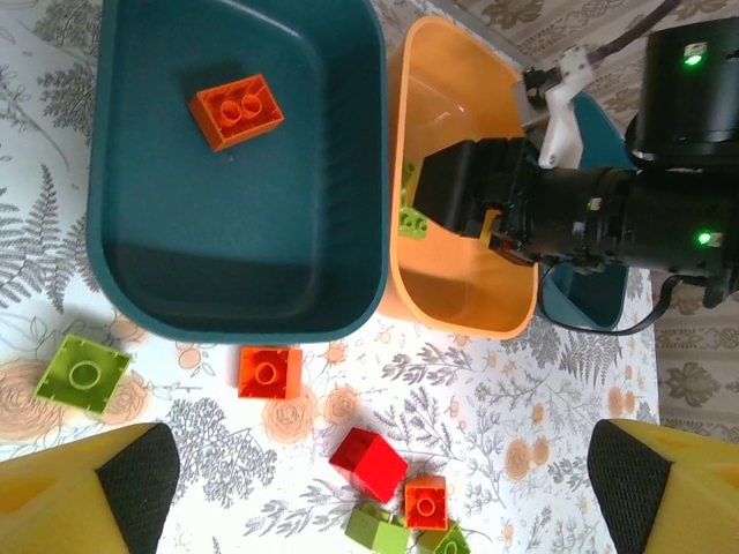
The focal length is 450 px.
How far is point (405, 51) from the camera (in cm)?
31.8
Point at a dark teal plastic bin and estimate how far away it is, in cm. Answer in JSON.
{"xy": [252, 242], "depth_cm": 29.9}
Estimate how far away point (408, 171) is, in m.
0.388
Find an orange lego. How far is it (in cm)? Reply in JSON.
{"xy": [234, 112], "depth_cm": 28.2}
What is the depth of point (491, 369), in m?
0.436
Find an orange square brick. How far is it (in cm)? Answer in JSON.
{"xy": [424, 493], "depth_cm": 34.9}
